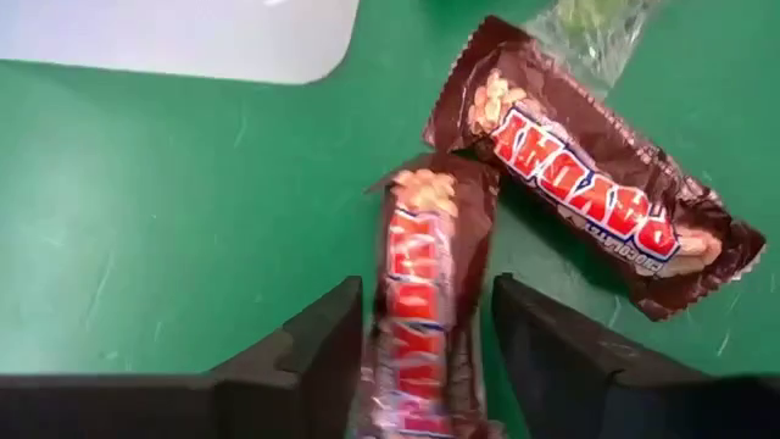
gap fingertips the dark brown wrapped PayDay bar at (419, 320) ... 16 millimetres
